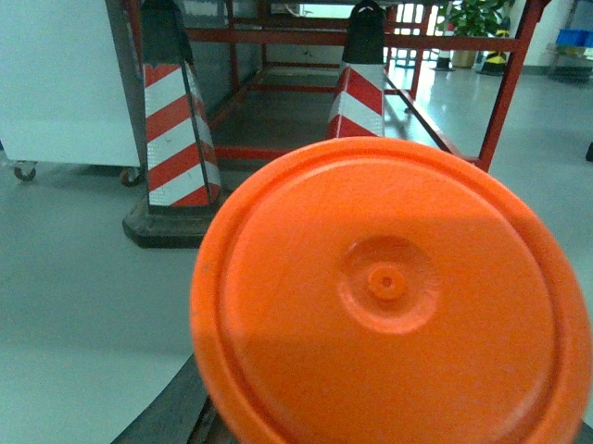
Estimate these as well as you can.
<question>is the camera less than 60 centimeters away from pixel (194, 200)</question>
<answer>no</answer>
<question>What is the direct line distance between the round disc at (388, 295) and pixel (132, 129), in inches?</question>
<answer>Taking depth into account, the round disc at (388, 295) and pixel (132, 129) are 57.4 inches apart.</answer>
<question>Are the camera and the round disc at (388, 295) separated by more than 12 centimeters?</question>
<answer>no</answer>
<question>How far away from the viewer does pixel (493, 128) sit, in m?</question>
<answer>Pixel (493, 128) has a depth from the camera of 1.364 meters.</answer>
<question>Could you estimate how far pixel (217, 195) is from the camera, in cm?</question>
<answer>The estimated depth of pixel (217, 195) from the camera is 121.2 centimeters.</answer>
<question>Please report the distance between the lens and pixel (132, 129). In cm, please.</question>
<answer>The estimated depth of pixel (132, 129) from the camera is 133.6 centimeters.</answer>
